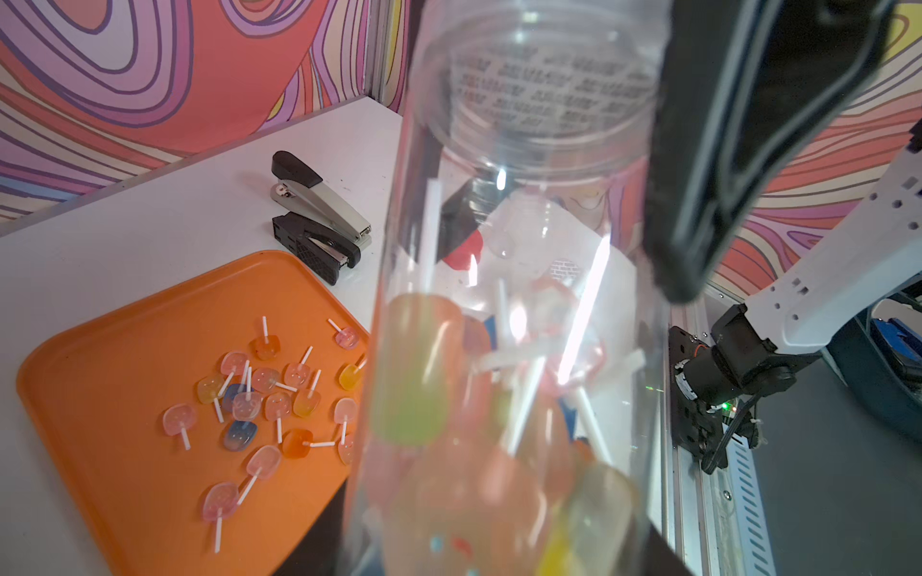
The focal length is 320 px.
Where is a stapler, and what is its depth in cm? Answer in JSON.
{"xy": [324, 233], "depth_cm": 40.4}
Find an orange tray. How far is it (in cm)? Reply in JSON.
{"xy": [101, 380], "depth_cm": 26.6}
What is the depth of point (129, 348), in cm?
28.6
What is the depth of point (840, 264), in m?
0.29
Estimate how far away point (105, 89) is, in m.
0.36
